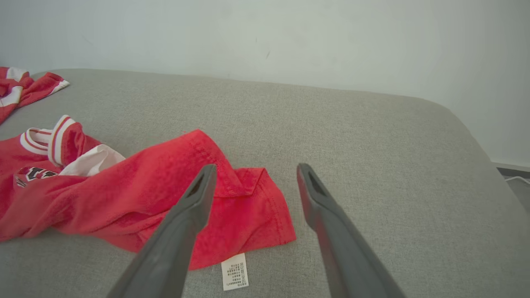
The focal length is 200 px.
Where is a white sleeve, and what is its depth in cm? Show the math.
Position in the image: (100, 157)
Endpoints: (66, 175), (114, 150)
Size in pixels = √((114 − 66)² + (175 − 150)²) = 54 px
Actual size ≈ 5.0 cm
Distance = focal length × actual size / size in pixels = 200 × 5.0 / 54 = 18.5 cm
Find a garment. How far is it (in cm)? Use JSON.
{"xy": [111, 205], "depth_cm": 17.5}
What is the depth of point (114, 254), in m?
0.210
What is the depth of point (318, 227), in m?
0.078
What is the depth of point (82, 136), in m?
0.205
